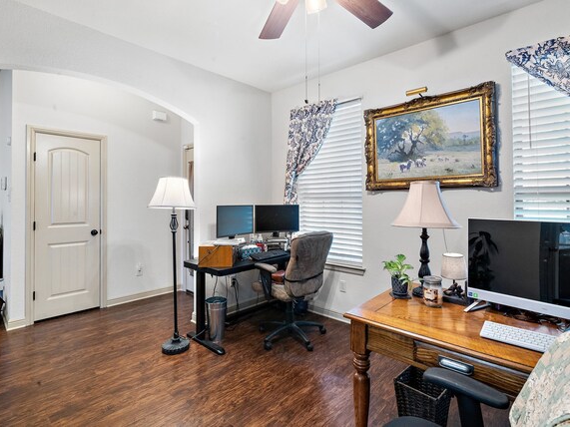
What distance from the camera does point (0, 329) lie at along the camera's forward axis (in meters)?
3.26

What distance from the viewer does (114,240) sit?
3958 millimetres

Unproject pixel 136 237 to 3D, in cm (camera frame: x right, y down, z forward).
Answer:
(-200, 33, 416)

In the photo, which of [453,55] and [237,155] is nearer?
[453,55]

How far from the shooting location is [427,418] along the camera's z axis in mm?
1547

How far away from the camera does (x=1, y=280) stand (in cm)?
365

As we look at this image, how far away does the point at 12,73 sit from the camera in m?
3.25

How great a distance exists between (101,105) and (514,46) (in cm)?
434

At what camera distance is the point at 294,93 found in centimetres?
377

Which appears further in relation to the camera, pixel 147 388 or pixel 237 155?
pixel 237 155

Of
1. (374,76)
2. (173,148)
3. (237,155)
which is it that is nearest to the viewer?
(374,76)

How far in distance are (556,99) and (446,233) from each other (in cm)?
122

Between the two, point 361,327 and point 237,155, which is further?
point 237,155

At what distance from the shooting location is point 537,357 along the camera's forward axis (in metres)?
1.09

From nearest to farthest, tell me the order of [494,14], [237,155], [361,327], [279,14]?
[361,327]
[279,14]
[494,14]
[237,155]

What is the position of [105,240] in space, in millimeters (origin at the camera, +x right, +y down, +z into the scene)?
(-2242, 344, 3879)

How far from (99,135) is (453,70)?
13.0 feet

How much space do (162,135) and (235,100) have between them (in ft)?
4.50

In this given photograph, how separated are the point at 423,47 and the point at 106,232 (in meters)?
4.10

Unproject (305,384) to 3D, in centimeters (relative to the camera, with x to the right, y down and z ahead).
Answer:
(16, 125, 220)

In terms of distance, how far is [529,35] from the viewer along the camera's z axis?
212 cm

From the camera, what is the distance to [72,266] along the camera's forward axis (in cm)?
367

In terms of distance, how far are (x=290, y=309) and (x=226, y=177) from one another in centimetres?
170
